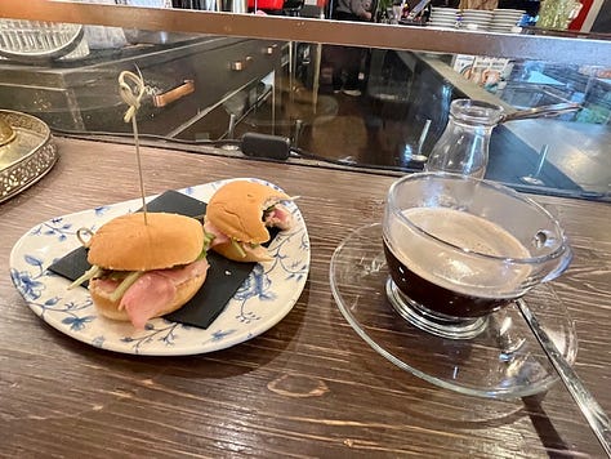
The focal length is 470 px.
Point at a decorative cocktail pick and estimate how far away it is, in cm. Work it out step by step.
Pixel: (133, 101)
Endpoints: (129, 71), (146, 223)
Span in the image = √((146 - 129)² + (223 - 71)²) = 153 px
Physical span ≈ 8.8 cm
Depth = focal length · physical span / span in the image = 470 · 8.8 / 153 = 27.0 cm
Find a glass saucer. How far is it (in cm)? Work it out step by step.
Pixel: (446, 356)
Endpoints: (330, 281), (554, 371)
Span in the image = √((554 - 330)² + (371 - 281)²) = 241 px
Physical span ≈ 13.7 cm
Depth = focal length · physical span / span in the image = 470 · 13.7 / 241 = 26.7 cm
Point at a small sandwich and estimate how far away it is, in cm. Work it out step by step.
Pixel: (146, 266)
Endpoints: (71, 286), (205, 237)
Span in the image = √((205 - 71)² + (286 - 237)²) = 143 px
Physical span ≈ 8.1 cm
Depth = focal length · physical span / span in the image = 470 · 8.1 / 143 = 26.6 cm
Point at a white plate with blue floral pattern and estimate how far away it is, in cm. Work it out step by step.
Pixel: (157, 332)
Endpoints: (13, 283), (299, 293)
Span in the image = √((299 - 13)² + (293 - 283)²) = 286 px
Physical span ≈ 16.7 cm
Depth = focal length · physical span / span in the image = 470 · 16.7 / 286 = 27.4 cm
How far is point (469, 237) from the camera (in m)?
0.286
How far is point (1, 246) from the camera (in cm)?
30.7
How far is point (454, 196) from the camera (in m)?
0.323
